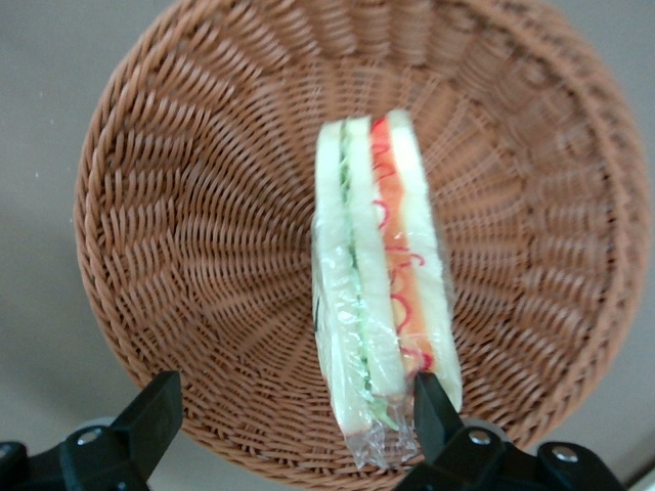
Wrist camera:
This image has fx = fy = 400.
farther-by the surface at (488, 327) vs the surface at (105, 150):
4.4 cm.
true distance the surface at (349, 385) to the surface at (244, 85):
17.3 cm.
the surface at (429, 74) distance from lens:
21.5 cm.
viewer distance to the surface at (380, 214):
16.7 cm.
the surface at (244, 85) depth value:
22.6 cm.
